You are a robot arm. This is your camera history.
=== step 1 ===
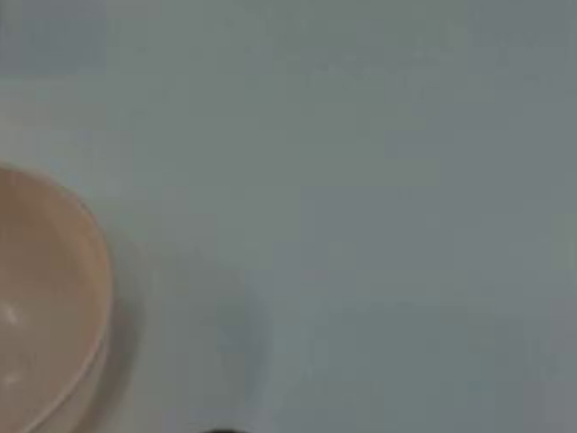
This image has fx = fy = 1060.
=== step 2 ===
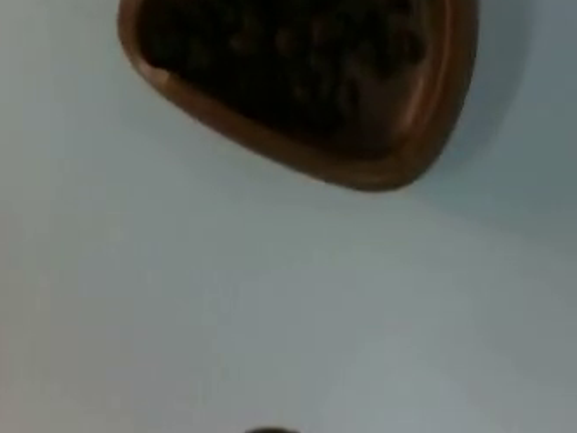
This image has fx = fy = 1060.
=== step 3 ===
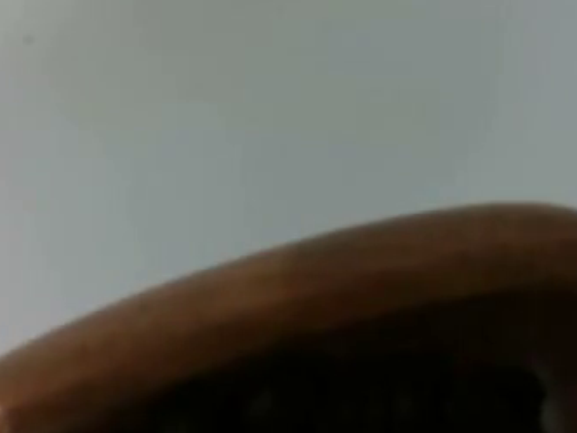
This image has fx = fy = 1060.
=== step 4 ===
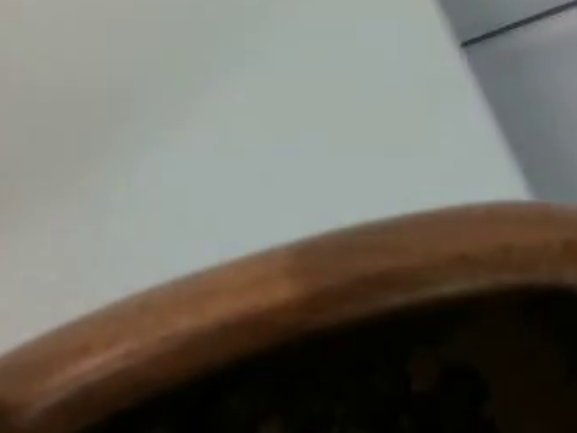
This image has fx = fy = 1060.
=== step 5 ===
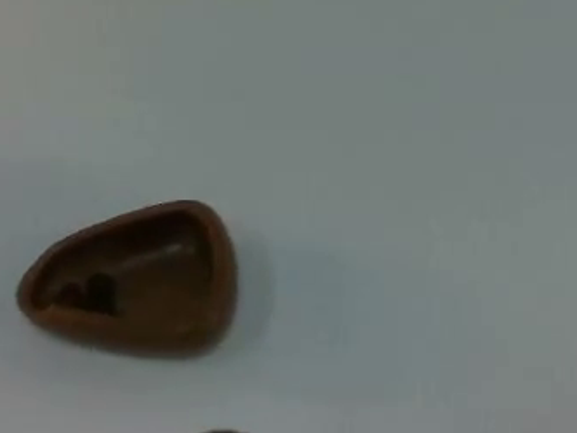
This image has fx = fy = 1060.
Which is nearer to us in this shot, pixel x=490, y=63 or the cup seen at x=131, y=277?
the cup seen at x=131, y=277
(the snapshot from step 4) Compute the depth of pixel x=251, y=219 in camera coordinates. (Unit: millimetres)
about 430 mm
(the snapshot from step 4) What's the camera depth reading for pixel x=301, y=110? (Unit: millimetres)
about 457 mm
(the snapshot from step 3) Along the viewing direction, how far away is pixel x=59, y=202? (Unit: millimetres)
about 293 mm
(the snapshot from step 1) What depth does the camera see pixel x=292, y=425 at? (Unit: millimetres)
about 431 mm
